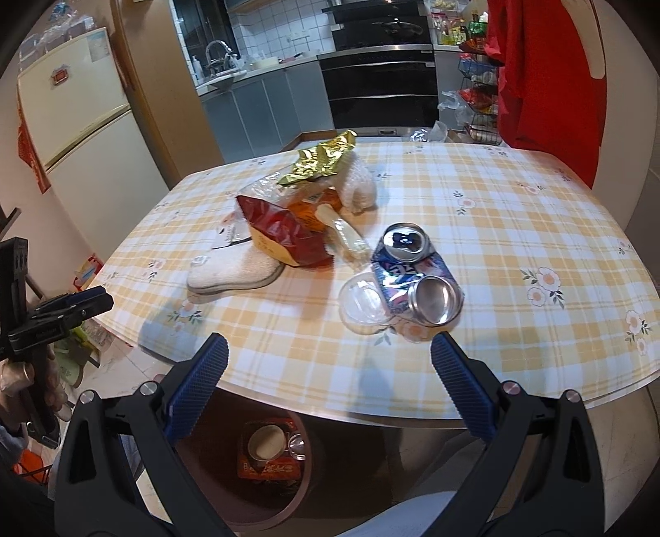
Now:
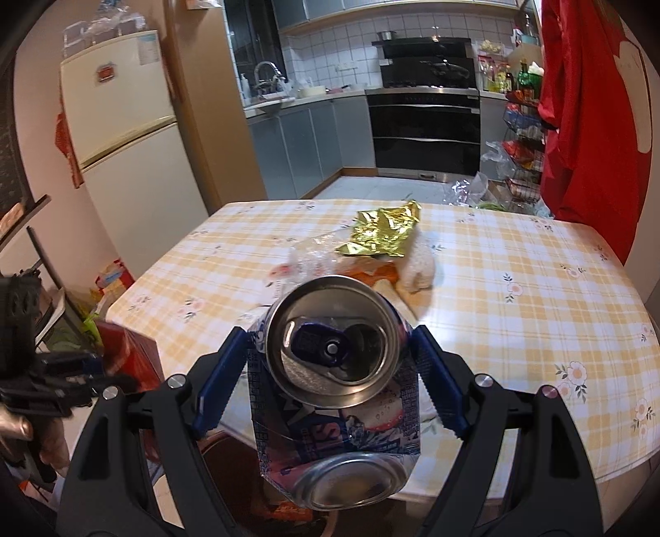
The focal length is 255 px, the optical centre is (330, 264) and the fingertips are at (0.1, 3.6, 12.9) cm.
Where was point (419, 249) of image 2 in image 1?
[356, 169]
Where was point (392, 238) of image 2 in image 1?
[329, 163]
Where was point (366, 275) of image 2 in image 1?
[308, 204]
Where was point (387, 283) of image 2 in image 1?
[328, 207]
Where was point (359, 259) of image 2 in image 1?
[297, 186]
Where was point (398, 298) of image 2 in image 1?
[340, 219]
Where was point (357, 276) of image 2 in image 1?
[298, 204]
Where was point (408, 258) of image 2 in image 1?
[345, 178]
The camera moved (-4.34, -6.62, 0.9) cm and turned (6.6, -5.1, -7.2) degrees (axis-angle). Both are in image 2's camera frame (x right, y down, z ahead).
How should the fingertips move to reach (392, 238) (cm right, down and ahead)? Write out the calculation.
Same point in image 1: (329, 163)
Lens distortion: too large to triangulate
Depth: about 35.6 cm
Right of the camera: about 8.8 cm
Down from the camera: about -3.8 cm
Offset = (right, down, depth) - fingertips = (8.8, -3.8, 35.6) - (0.1, 3.6, 12.9) = (8.7, -7.4, 22.7) cm
If I closed now, would that point be between the fingertips? no
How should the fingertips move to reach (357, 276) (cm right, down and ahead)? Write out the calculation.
Same point in image 1: (298, 204)
Lens distortion: small
Without the rotation = (298, 204) rotated by (-6.6, 5.1, 7.2) degrees = (327, 233)
Parallax in y = 233 - 276 = -43 px
Pixels from centre = 233 - 264 = -31 px
Depth = (focal length * move down - pixels from centre * move ahead) / parallax = (255 * (-6.62) - (-31) * 0.9) / (-43) = (-1688.1 - (-27.9)) / (-43) = -1660.2 / (-43) = 38.6 cm
Right of the camera = (x - centre x) * depth / focal length = (357 - 330) * 38.6 / 255 = 4.1 cm
Down from the camera = (y - centre y) * depth / focal length = (276 - 264) * 38.6 / 255 = 1.8 cm
Offset = (right, down, depth) - fingertips = (4.1, 1.8, 38.6) - (0.1, 3.6, 12.9) = (4.0, -1.8, 25.7) cm
If I closed now, would that point be between the fingertips? no
